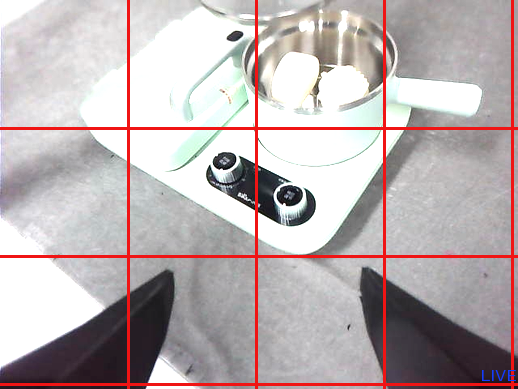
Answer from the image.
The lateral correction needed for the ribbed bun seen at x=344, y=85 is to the right.
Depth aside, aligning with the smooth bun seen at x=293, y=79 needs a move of 2.9 cm right and 4.5 cm up.
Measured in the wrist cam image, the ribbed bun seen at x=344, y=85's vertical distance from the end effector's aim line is 4.0 cm up.
